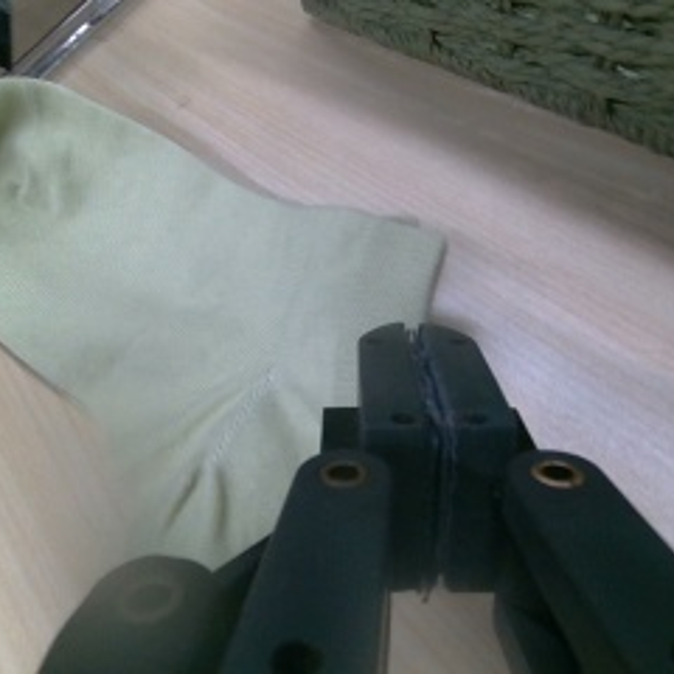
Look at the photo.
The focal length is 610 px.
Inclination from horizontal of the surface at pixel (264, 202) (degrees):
0
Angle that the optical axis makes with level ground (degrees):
57
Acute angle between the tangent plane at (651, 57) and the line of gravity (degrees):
0
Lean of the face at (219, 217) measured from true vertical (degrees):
86
